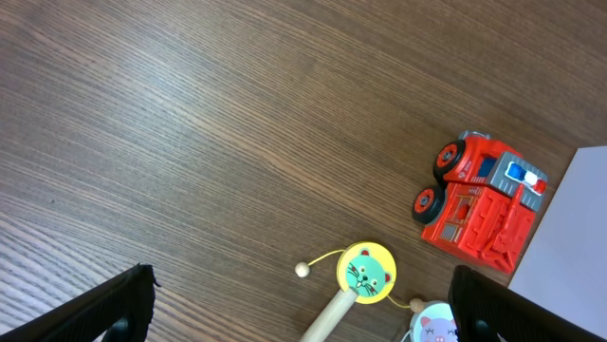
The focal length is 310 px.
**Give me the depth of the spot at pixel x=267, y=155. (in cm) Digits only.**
25.4

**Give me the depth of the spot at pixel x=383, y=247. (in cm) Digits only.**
25.5

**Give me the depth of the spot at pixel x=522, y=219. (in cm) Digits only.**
20.7

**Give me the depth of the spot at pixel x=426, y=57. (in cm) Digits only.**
27.5

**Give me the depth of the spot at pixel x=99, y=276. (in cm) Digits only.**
23.4

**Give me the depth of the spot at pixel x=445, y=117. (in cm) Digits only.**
27.5

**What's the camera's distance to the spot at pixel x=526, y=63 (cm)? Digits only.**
28.8

